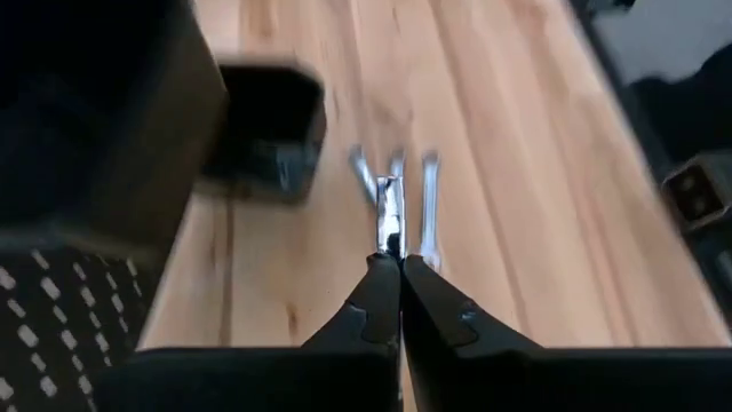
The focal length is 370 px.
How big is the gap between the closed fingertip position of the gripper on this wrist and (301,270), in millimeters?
210

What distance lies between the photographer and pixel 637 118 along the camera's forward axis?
1.088 feet

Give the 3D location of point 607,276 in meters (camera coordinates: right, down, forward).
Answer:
(0.182, 0.051, 0.279)

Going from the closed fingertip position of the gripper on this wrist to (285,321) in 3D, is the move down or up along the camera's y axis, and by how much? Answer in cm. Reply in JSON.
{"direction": "down", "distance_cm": 6.8}

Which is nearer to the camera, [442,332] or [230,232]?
[442,332]

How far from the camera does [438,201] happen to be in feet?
1.05

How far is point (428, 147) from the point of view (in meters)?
0.34

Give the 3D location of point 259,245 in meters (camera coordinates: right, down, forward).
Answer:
(-0.095, 0.031, 0.320)

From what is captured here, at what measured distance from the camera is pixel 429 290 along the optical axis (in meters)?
0.08

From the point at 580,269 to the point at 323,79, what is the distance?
0.30 metres

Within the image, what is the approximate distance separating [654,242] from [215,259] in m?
0.36

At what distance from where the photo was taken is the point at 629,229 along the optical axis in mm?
292

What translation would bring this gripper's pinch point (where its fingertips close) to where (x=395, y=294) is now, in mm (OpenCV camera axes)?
(-5, -1, -31)

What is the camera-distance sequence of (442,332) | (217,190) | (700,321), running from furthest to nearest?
1. (217,190)
2. (700,321)
3. (442,332)

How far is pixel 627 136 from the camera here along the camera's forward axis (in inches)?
12.80

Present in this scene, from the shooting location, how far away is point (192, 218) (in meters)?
0.34

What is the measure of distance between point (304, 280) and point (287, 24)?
301 millimetres

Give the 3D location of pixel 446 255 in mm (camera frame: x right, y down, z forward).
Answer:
(63, 37, 299)

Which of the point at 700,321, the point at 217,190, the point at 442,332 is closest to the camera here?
the point at 442,332

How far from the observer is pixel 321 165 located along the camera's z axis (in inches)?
13.65

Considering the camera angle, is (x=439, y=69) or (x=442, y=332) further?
(x=439, y=69)

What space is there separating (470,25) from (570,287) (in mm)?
287

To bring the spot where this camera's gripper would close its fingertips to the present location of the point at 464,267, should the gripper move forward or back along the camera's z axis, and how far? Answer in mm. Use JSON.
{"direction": "forward", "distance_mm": 185}

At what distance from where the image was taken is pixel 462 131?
1.135 feet

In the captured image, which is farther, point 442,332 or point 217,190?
point 217,190

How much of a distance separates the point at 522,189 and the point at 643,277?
0.11 metres

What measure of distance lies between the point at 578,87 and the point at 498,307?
228 mm
